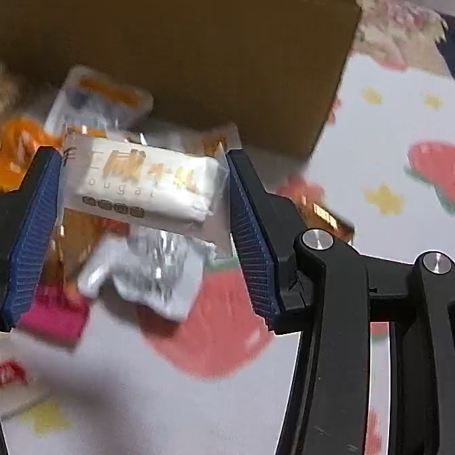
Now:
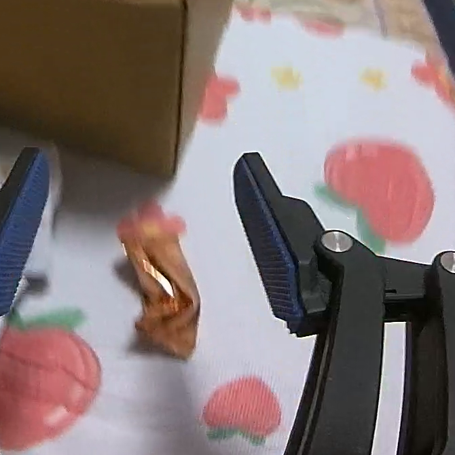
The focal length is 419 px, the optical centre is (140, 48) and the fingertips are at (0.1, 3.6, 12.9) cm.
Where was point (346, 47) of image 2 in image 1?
[411, 78]
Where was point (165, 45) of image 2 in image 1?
[332, 43]
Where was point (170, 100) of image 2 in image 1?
[325, 93]
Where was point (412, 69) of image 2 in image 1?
out of view
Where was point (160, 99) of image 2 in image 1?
[314, 92]
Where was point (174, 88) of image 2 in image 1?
[332, 83]
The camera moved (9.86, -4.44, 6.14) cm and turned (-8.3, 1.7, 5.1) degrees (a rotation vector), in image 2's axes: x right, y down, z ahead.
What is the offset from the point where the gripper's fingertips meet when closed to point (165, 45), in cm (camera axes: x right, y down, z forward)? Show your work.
Same point in image 1: (332, 43)
Lens distortion: too large to triangulate
Depth: about 15.8 cm
Right of the camera = (x - centre x) * depth / focal length = (165 - 140) * 15.8 / 419 = 0.9 cm
Down from the camera = (y - centre y) * depth / focal length = (45 - 48) * 15.8 / 419 = -0.1 cm
From the fingertips = (right, down, depth) - fingertips = (0.9, -0.1, 15.8) - (0.1, 3.6, 12.9) = (0.8, -3.7, 2.9) cm
Between the fingers? no
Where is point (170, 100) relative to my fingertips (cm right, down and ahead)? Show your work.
Same point in image 1: (325, 93)
Lens distortion: too large to triangulate
Depth: about 17.9 cm
Right of the camera = (x - centre x) * depth / focal length = (170 - 140) * 17.9 / 419 = 1.3 cm
Down from the camera = (y - centre y) * depth / focal length = (100 - 48) * 17.9 / 419 = 2.2 cm
From the fingertips = (right, down, depth) - fingertips = (1.3, 2.2, 17.9) - (0.1, 3.6, 12.9) = (1.2, -1.4, 5.0) cm
Between the fingers? no
